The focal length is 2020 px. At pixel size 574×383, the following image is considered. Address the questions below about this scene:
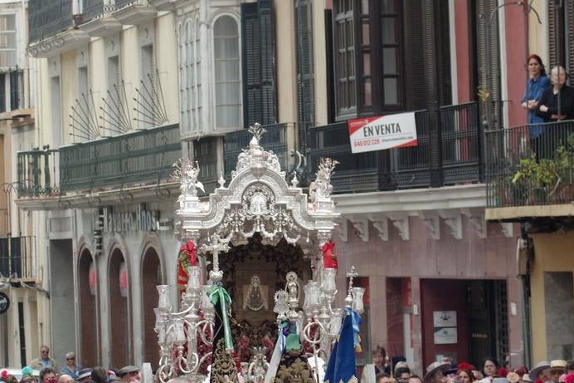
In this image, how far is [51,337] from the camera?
149ft

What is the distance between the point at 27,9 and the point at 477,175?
72.6 feet

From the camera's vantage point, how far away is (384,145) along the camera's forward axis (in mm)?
27728

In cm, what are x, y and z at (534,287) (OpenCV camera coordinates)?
(314, 122, 2554)

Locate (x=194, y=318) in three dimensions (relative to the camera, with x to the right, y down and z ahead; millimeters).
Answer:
(-969, 1329, 21158)

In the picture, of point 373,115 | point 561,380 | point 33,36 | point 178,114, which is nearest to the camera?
point 561,380

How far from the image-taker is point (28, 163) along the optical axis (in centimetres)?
4525

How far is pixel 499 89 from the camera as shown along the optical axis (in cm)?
2645

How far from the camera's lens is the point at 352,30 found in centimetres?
2896

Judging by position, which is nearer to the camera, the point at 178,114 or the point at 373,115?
the point at 373,115

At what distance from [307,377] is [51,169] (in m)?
25.6

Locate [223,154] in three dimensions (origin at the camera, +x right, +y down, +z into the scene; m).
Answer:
(-1.06, -0.61, 33.88)

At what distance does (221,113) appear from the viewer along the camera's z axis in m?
34.3

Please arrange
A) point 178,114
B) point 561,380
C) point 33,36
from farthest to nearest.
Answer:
point 33,36, point 178,114, point 561,380

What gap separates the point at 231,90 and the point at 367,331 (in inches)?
228

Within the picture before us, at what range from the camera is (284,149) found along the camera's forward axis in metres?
32.0

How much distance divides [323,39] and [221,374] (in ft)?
38.6

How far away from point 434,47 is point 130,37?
43.2 ft

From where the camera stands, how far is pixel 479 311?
92.4 ft

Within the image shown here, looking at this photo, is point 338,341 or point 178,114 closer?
point 338,341

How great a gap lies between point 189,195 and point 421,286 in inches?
312

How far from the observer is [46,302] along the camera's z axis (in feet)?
149

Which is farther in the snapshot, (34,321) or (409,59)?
(34,321)
